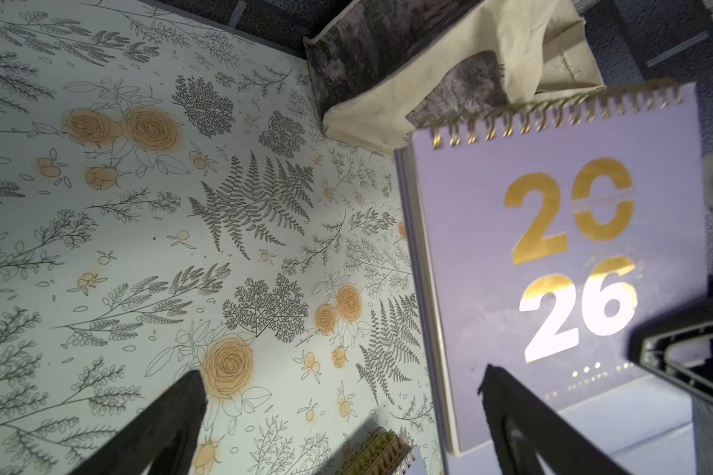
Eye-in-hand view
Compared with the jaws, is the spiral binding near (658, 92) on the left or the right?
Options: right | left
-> right
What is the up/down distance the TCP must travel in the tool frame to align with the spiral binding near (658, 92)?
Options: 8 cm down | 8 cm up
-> 8 cm up
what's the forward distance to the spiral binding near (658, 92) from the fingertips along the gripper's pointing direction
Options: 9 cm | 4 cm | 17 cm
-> 9 cm
